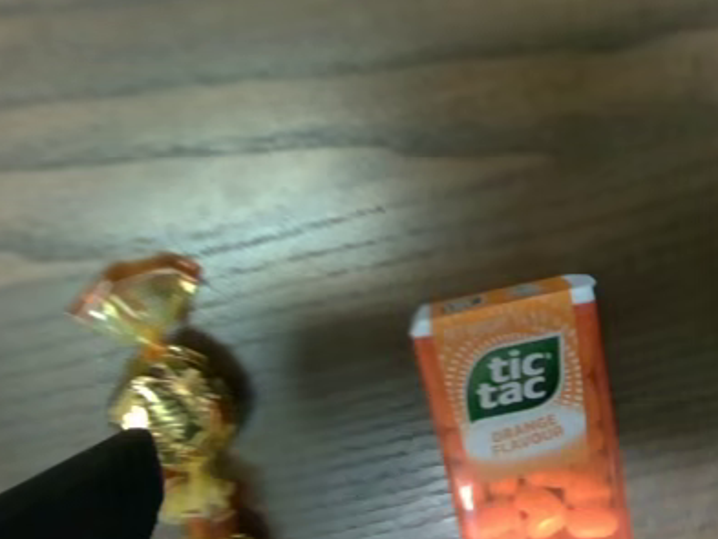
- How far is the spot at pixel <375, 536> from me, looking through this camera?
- 14.5 centimetres
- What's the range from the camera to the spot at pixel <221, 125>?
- 13.4 centimetres
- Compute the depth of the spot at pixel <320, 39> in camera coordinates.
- 13.0 centimetres
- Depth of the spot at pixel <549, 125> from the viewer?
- 12.7 centimetres
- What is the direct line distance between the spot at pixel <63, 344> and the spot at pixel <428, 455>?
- 8.8 centimetres
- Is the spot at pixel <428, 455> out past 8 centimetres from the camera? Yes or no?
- Yes
